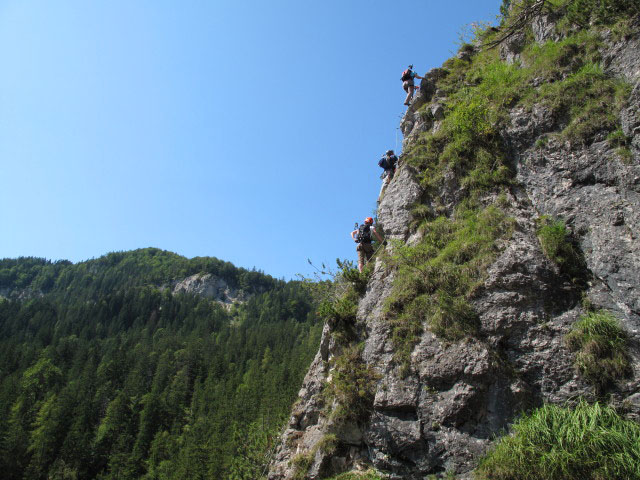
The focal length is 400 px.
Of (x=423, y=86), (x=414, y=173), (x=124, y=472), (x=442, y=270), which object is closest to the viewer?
(x=442, y=270)

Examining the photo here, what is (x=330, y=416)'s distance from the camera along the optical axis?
10.2m

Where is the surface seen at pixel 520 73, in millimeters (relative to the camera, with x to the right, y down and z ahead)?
(6273, -5209, 12430)

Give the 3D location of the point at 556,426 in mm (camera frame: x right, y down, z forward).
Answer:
(4069, 3209, 6836)

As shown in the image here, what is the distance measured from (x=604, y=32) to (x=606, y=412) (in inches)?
389

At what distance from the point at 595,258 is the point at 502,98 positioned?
6189 millimetres

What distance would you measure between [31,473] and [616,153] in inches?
2860

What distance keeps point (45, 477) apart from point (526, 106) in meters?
72.1

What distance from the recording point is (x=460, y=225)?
1104cm

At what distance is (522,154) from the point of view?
10.9m

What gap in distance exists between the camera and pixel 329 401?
10.7 m

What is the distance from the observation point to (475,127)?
484 inches

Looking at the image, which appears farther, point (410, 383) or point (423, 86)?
point (423, 86)

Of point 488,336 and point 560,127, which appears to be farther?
point 560,127

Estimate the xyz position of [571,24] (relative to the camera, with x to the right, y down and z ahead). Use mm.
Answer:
(7581, -6496, 11977)

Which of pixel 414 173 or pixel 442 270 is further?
pixel 414 173

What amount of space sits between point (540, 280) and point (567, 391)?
230 centimetres

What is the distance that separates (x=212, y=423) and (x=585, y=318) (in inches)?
2314

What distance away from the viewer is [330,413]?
10344 millimetres

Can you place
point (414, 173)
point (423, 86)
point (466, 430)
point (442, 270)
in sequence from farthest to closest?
point (423, 86) > point (414, 173) > point (442, 270) > point (466, 430)

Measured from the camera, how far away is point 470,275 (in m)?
9.56

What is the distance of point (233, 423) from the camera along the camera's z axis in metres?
51.3

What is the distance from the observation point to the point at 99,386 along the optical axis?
78.2 metres
